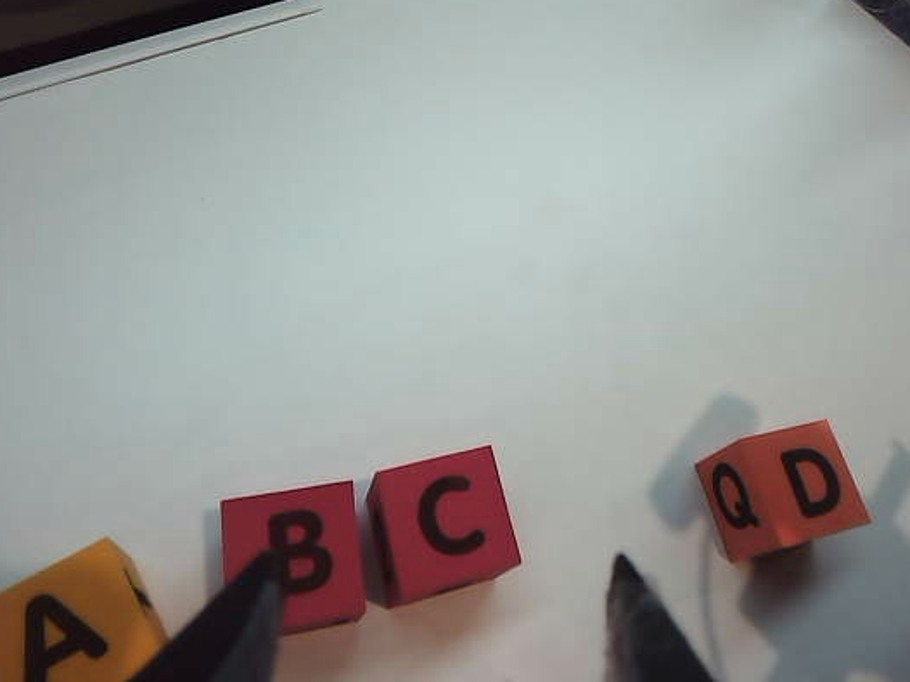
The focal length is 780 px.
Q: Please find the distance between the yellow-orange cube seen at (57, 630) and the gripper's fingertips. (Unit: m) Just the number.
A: 0.251
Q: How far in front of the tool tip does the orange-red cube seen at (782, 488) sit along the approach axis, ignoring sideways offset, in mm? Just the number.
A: 205
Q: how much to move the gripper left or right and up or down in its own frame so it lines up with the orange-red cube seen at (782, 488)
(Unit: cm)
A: right by 12.8, then down by 18.6
